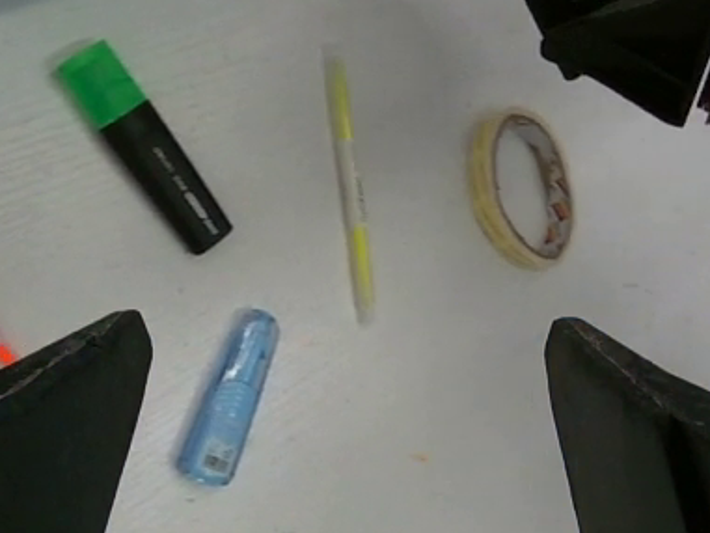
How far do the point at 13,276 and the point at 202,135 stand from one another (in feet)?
0.359

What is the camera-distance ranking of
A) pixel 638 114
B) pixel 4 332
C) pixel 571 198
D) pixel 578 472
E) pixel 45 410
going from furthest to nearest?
pixel 638 114 → pixel 571 198 → pixel 4 332 → pixel 578 472 → pixel 45 410

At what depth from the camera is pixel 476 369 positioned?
1.482 feet

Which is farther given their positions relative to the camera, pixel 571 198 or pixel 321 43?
pixel 571 198

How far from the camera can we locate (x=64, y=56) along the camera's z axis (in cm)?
32.7

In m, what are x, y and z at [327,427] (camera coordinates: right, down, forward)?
(-0.015, 0.086, 0.392)

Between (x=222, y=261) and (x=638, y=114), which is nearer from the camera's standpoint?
(x=222, y=261)

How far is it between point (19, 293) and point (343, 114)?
189mm

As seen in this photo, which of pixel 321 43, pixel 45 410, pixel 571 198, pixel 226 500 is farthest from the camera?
pixel 571 198

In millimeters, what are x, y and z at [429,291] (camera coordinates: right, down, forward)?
(44, 15, 434)

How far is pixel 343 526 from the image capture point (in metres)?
0.395

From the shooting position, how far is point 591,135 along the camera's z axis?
0.522 meters

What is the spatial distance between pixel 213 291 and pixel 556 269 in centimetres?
24.6

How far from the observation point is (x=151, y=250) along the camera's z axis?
345mm

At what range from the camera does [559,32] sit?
337 mm

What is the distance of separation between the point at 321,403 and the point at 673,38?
245mm

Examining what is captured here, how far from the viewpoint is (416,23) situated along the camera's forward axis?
439 millimetres

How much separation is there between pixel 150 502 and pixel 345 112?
0.222 metres

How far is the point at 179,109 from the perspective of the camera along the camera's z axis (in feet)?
1.168

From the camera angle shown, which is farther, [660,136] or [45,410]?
[660,136]

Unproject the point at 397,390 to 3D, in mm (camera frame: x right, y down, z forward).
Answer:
(25, 70, 419)

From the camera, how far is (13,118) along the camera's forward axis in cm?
31.5

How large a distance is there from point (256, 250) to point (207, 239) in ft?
0.107
